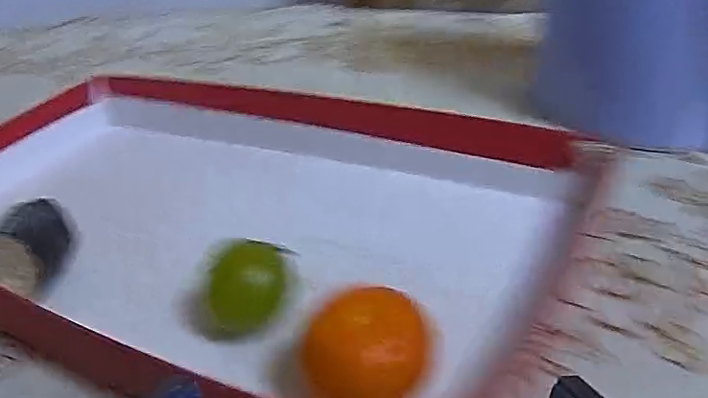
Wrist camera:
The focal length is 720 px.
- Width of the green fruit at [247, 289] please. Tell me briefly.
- roughly 3.0 cm
